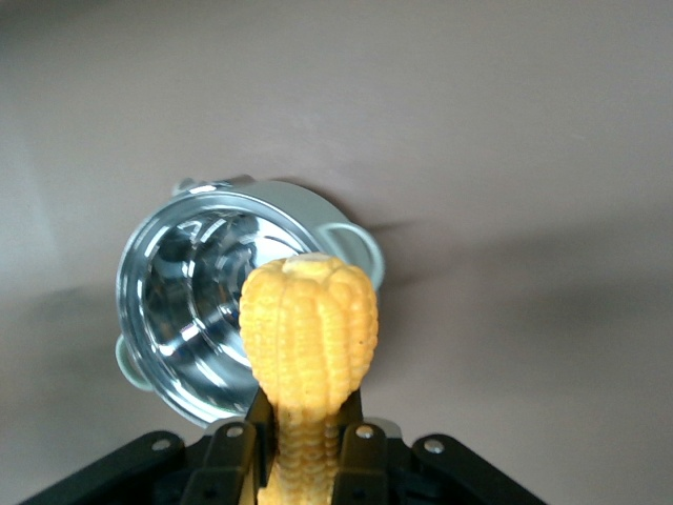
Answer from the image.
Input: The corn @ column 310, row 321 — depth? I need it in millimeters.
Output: About 127 millimeters.
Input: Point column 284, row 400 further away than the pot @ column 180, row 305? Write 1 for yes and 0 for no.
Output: 0
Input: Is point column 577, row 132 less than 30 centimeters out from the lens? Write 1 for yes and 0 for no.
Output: 0
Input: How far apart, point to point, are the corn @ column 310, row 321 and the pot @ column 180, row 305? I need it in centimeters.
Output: Approximately 35.8 centimeters.
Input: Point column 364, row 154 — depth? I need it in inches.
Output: It's about 17.4 inches away.
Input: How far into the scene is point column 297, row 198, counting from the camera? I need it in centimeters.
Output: Roughly 38.7 centimeters.
